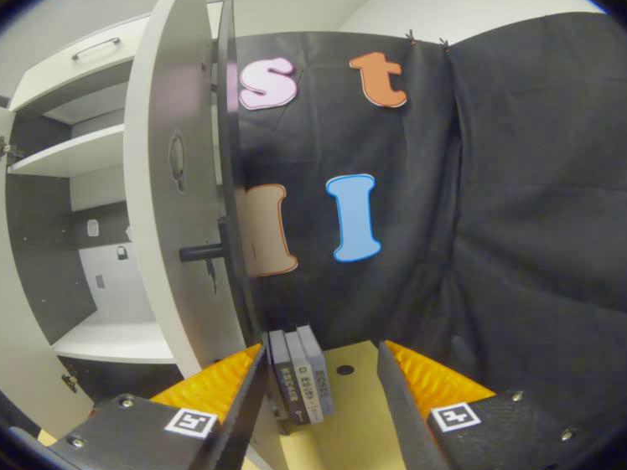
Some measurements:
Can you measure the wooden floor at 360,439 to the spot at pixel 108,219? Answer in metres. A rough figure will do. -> 0.64 m
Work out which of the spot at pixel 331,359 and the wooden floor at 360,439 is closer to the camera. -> the wooden floor at 360,439
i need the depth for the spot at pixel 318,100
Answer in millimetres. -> 545 mm
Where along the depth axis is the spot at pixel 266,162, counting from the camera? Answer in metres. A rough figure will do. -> 0.55 m
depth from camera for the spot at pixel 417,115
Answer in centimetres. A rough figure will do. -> 55 cm
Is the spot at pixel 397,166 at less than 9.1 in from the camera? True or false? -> false
